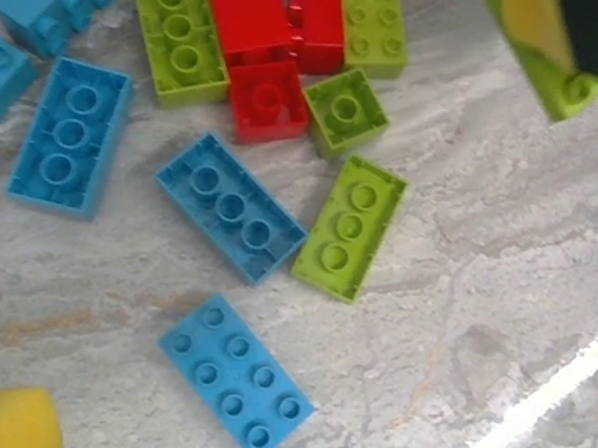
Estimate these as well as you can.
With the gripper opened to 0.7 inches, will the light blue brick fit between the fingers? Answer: nope
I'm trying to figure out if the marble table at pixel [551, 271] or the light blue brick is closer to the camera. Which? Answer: light blue brick
